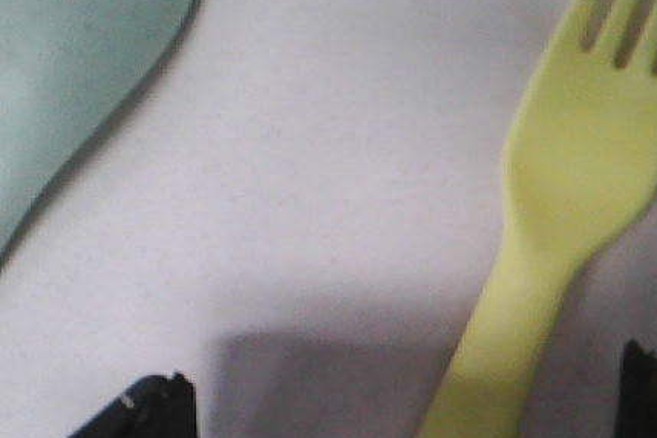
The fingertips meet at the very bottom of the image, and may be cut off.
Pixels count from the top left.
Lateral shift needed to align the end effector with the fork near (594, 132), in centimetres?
With respect to the gripper tips, the lateral displacement of the fork near (594, 132) is 3.1 centimetres right.

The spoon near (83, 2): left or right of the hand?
The spoon near (83, 2) lies to the gripper's left.

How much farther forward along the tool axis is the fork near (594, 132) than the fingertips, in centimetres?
Measured along the approach axis, the fingertips are short of the fork near (594, 132) by 2.4 centimetres.

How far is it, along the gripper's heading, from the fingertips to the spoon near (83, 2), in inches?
The axial distance from the jaws to the spoon near (83, 2) is 1.5 inches.

